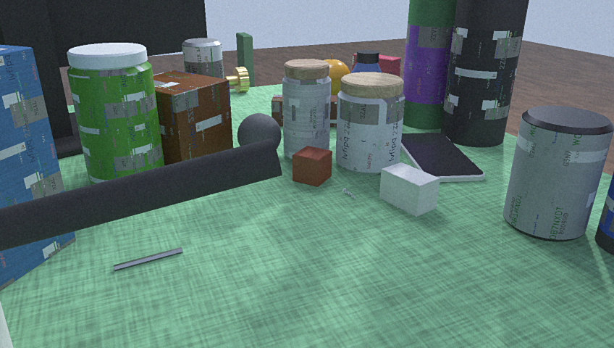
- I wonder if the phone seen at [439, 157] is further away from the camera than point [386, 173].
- yep
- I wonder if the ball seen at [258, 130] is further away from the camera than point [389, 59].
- nope
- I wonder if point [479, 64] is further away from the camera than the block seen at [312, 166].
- yep
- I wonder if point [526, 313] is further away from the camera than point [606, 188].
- nope
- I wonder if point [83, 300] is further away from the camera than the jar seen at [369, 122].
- nope
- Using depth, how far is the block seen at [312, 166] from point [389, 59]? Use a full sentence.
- The block seen at [312, 166] and point [389, 59] are 41.3 cm apart.
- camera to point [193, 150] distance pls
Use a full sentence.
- Judging by eye, point [193, 150] is 57.1 cm from the camera.
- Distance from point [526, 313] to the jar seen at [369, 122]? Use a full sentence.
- The distance separating the jar seen at [369, 122] and point [526, 313] is roughly 26.5 cm.
